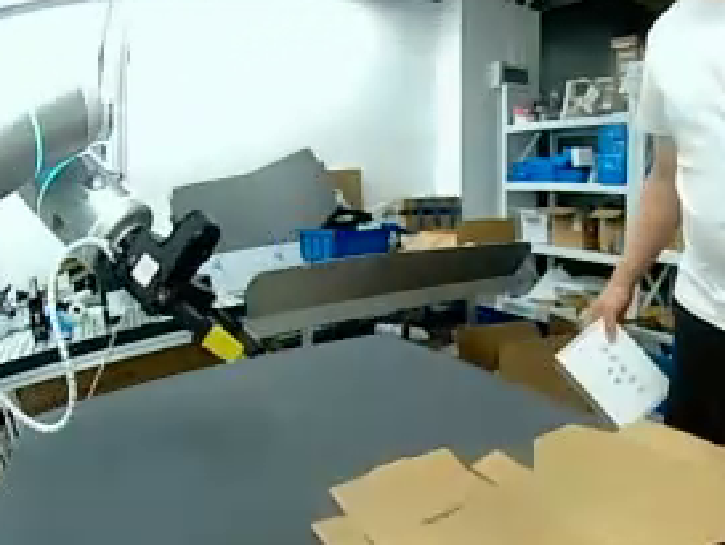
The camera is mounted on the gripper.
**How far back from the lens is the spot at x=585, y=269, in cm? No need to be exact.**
About 367 cm

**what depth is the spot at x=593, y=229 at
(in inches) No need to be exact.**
About 125 in

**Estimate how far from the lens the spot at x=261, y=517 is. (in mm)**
About 466 mm

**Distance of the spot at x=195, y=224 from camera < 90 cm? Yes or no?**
Yes

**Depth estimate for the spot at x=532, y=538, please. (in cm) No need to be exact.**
About 39 cm

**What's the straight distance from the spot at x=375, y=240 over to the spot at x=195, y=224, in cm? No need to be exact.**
About 199 cm

